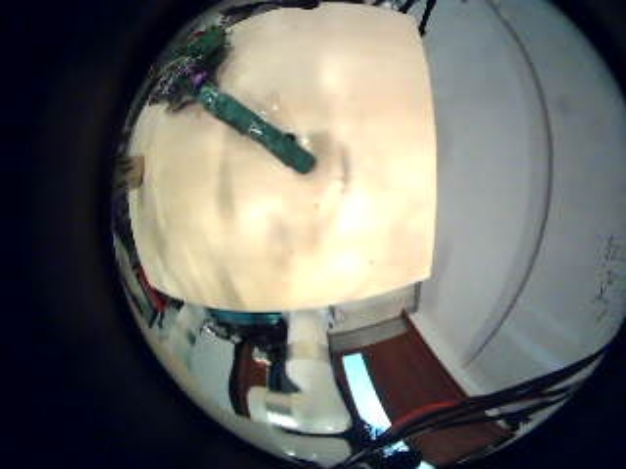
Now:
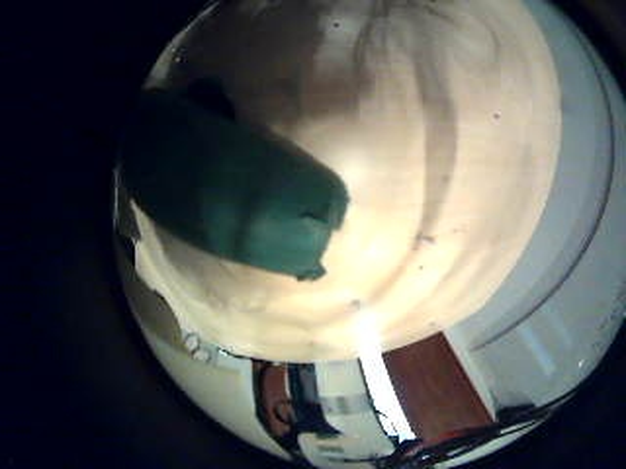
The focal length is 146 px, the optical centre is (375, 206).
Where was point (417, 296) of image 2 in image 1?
[347, 215]
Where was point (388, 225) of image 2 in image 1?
[329, 175]
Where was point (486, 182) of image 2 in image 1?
[361, 165]
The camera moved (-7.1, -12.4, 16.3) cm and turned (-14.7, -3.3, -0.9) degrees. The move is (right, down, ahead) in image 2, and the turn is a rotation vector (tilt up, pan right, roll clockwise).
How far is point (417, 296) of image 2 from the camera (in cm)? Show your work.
Match in image 1: (347, 215)
Lens distortion: too large to triangulate
Estimated depth: about 10.3 cm
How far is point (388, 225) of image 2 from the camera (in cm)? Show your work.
Match in image 1: (329, 175)
Lens distortion: small
With the camera's turn undone = (329, 175) rotated by (14.7, 3.3, 0.9) degrees = (335, 133)
Parallax in y = 133 - 225 = -92 px
Pixels from centre = 133 - 206 = -73 px
Depth = (focal length * move down - pixels from centre * move ahead) / parallax = (146 * (-12.4) - (-73) * 16.3) / (-92) = (-1810.4 - (-1189.9)) / (-92) = -620.5 / (-92) = 6.7 cm
